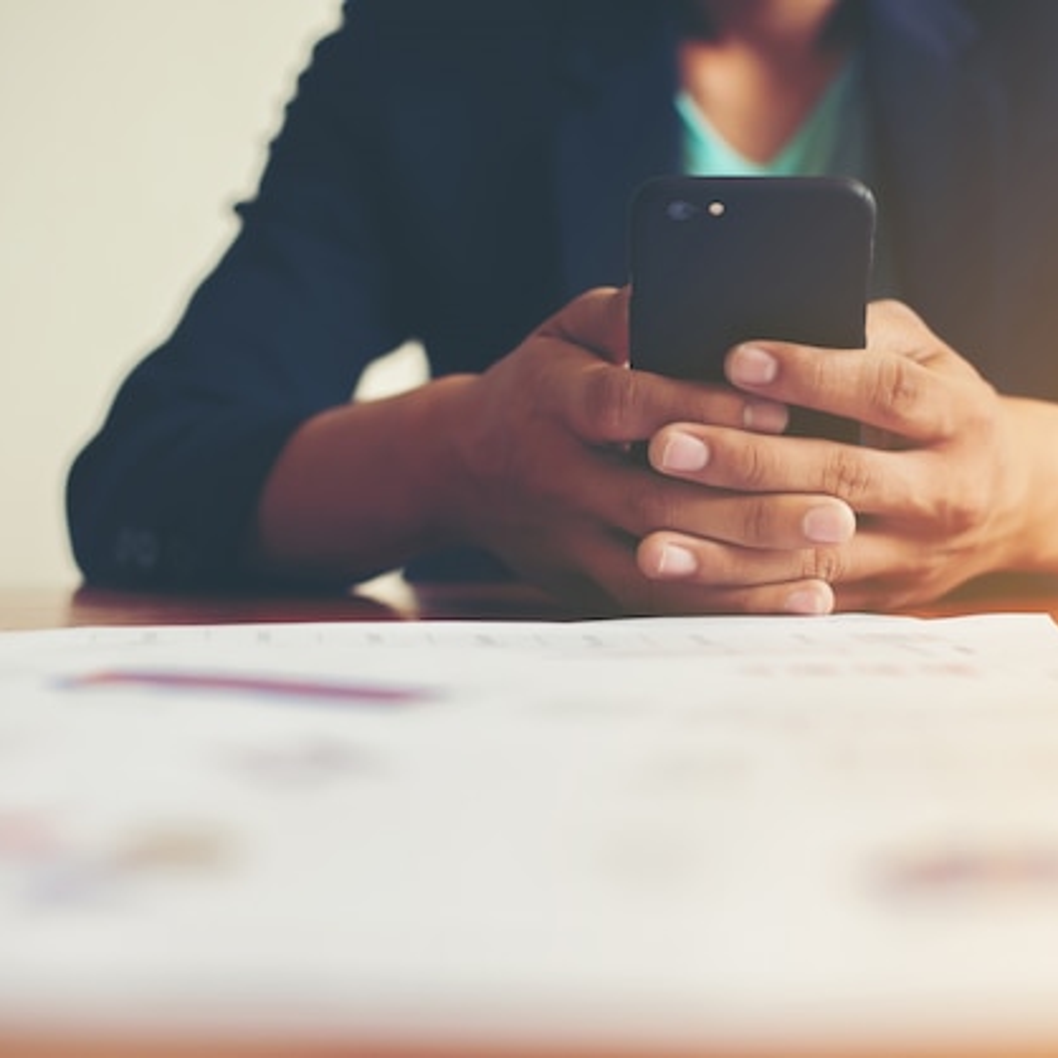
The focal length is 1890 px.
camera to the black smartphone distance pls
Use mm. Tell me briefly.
Roughly 540 millimetres.
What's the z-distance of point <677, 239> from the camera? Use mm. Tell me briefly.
Close to 538 millimetres.
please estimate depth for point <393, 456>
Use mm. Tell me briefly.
I'd say 643 millimetres.
